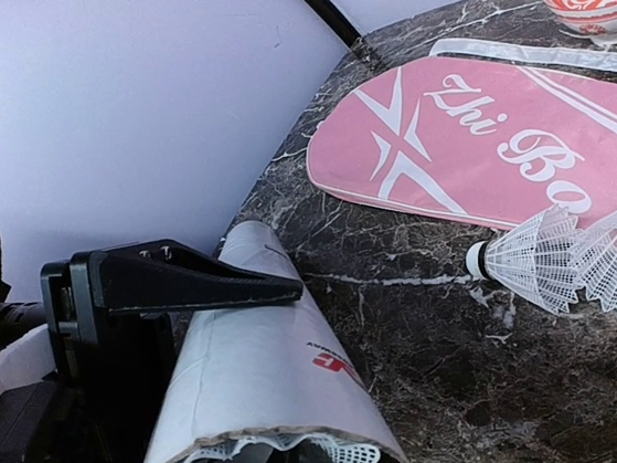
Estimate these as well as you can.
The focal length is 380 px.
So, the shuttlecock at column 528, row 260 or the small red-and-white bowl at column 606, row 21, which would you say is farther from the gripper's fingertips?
the small red-and-white bowl
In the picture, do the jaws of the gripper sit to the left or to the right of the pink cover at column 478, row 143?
left
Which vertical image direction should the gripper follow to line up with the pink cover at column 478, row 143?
up
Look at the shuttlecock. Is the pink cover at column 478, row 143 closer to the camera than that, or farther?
farther
